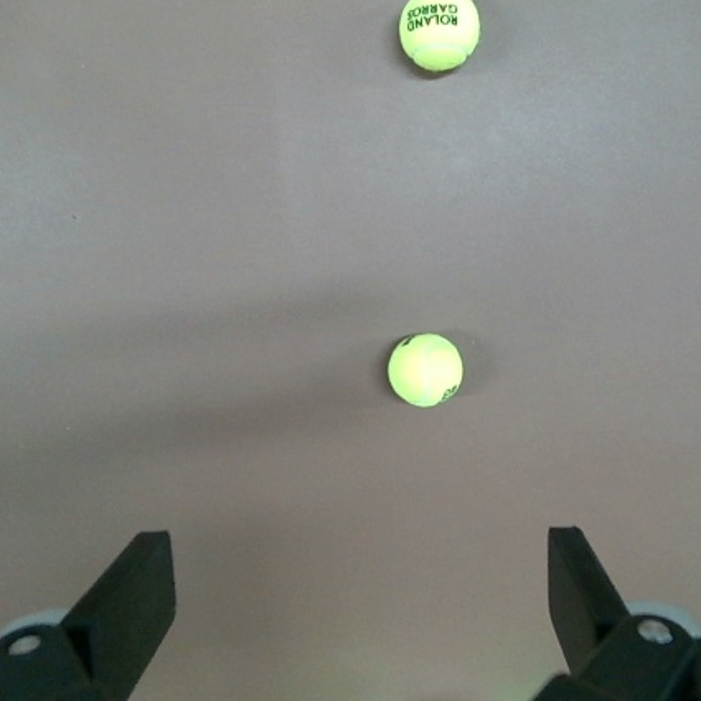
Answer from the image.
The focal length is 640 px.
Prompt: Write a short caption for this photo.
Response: Gripper above two tennis balls

Prompt: Left or right of the claw is the point near (426, 368)? Tell me briefly.
Response: Right, judging by the image.

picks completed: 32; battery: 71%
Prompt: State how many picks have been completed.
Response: 32 picks

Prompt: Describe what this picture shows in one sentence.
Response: Two yellow-green tennis balls rest on a plain grey-brown surface, with the two dark fingers of a gripper visible at the bottom corners.

